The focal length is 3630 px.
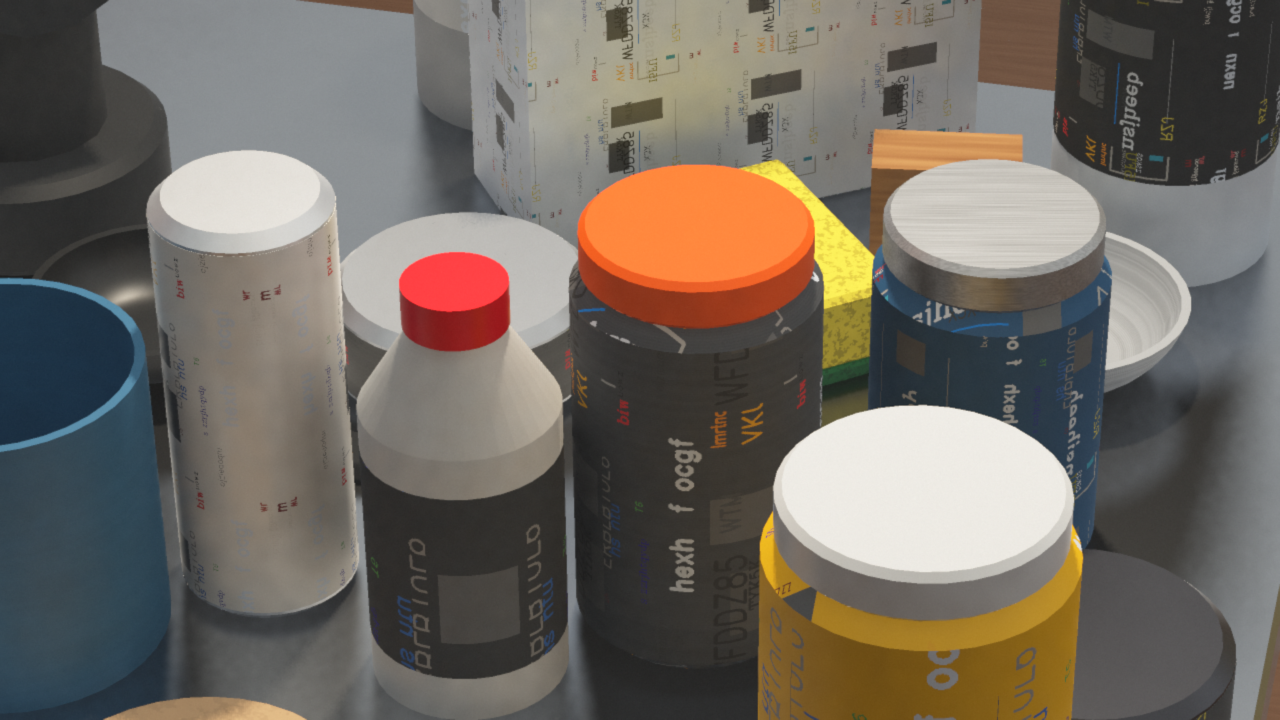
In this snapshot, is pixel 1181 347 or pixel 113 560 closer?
pixel 113 560

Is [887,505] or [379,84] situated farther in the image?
[379,84]

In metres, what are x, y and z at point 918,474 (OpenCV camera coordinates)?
(0.069, 0.028, 0.902)

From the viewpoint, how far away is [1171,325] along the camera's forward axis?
1166 millimetres

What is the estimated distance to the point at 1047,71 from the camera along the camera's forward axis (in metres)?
2.821

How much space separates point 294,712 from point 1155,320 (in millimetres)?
322

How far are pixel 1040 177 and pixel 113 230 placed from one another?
0.330 metres

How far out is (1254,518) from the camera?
1111 millimetres

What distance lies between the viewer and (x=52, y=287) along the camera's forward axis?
3.470ft

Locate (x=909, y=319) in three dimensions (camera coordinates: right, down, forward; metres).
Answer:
(0.077, -0.012, 1.034)

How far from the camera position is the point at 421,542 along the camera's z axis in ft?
3.285

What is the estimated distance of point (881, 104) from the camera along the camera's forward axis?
49.49 inches

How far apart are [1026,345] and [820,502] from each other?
155mm

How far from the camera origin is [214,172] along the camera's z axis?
3.369 ft

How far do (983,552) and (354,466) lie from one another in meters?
0.306

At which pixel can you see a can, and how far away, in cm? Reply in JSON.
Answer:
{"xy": [255, 381], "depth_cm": 102.2}

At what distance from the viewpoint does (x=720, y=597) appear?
1031 mm
